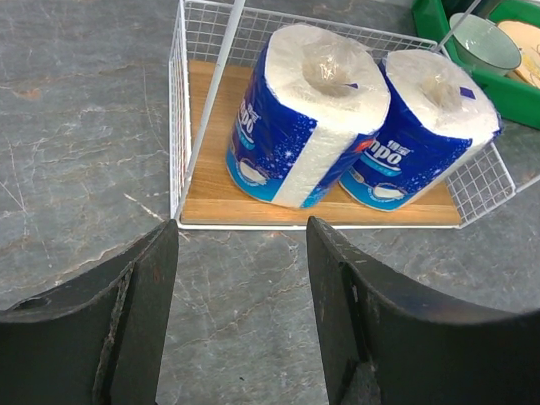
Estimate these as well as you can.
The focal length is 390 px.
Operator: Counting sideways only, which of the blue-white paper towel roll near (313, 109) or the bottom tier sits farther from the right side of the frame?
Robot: the bottom tier
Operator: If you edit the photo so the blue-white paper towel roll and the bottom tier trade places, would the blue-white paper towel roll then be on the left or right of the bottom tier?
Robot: left
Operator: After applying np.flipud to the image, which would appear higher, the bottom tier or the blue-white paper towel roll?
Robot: the bottom tier
